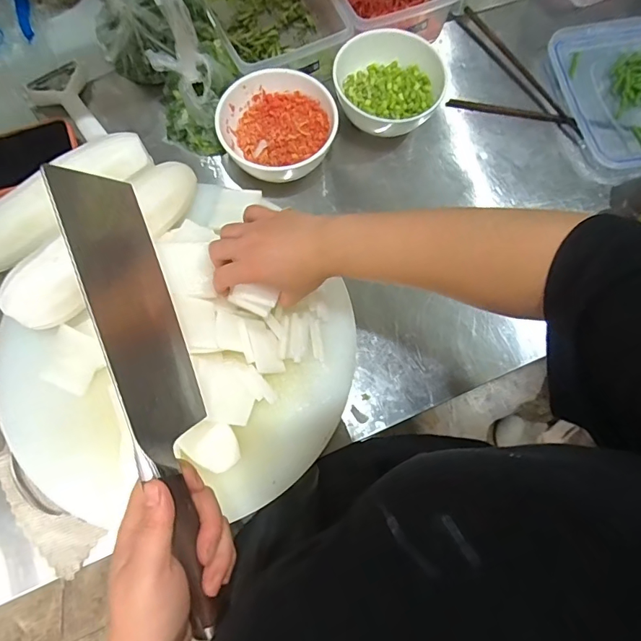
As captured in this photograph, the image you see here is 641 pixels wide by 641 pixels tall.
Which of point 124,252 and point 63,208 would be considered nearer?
point 63,208

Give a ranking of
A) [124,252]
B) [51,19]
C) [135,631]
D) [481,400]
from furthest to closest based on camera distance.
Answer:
[481,400], [51,19], [124,252], [135,631]

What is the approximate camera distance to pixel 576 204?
0.561 metres

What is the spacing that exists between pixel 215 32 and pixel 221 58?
0.097 feet

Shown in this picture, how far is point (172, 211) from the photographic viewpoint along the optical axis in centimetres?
48.0

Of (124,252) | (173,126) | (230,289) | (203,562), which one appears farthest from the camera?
(173,126)

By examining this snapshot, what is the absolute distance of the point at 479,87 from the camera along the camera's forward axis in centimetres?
65.4

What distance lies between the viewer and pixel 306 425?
454mm

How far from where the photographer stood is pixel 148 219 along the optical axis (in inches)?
18.19

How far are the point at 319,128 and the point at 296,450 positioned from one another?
14.50 inches

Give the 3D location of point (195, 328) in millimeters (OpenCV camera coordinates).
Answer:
(-122, 7, 436)

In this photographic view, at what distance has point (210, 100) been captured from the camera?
0.528 m

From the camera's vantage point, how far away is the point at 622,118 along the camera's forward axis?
1.953 ft

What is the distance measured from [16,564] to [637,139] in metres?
0.868

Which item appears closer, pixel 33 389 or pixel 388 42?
pixel 33 389

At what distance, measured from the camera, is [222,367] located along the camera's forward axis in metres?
0.431

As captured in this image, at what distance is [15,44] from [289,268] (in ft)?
1.791

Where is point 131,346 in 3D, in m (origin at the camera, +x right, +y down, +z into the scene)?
(-0.125, 0.017, 0.295)

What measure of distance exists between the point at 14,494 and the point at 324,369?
339 millimetres

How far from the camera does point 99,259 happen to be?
0.293m

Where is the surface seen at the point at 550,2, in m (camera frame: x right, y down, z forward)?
(0.349, -0.483, 0.682)

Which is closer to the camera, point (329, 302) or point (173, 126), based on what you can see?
point (329, 302)

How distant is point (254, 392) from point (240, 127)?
32.7cm
